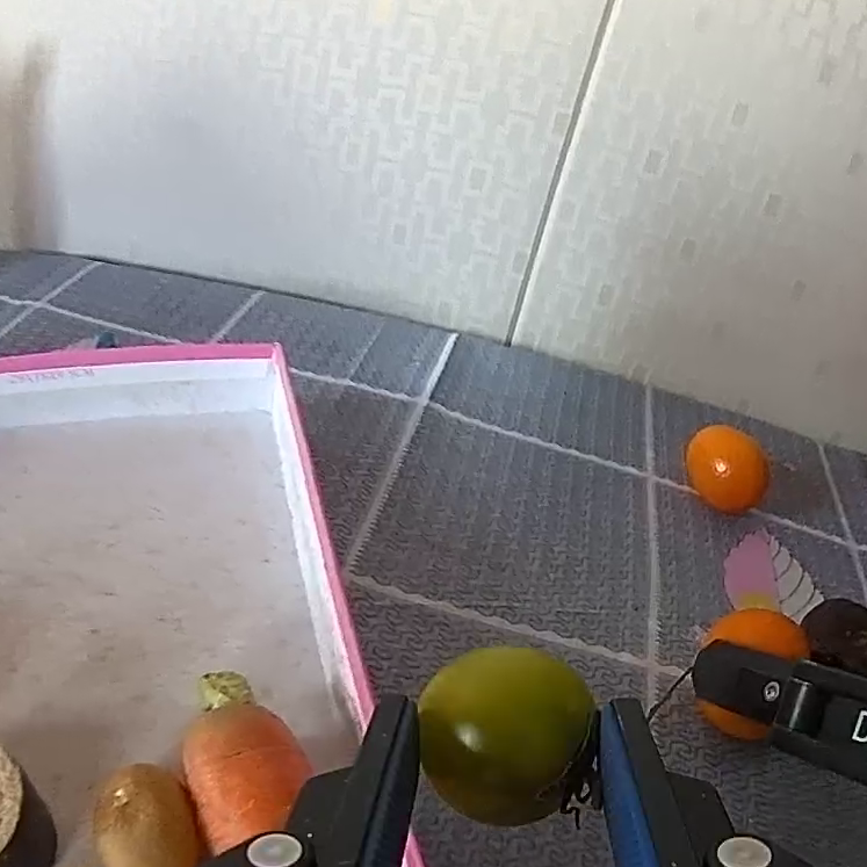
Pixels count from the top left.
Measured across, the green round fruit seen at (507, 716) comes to 0.03 m.
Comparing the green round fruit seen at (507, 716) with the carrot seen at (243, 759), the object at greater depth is the carrot.
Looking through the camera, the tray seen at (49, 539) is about 0.20 m away.
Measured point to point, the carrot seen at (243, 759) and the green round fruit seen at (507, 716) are 0.06 m apart.
